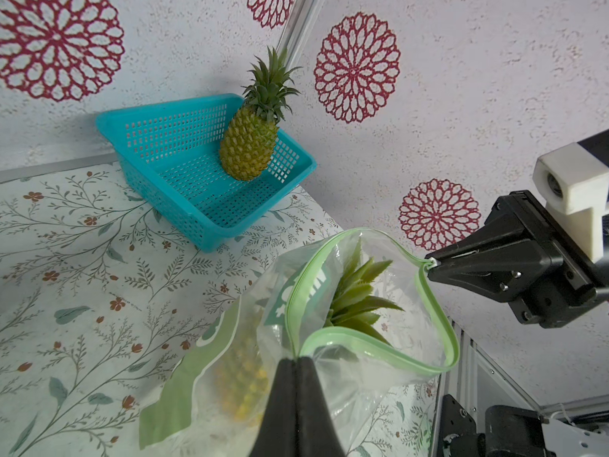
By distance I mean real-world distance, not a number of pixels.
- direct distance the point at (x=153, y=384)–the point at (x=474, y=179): 65 centimetres.
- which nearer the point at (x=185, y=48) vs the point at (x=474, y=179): The point at (x=185, y=48).
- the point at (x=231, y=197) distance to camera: 56 centimetres.
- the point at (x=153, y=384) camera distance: 30 centimetres.
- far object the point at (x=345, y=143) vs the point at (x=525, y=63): The point at (x=345, y=143).
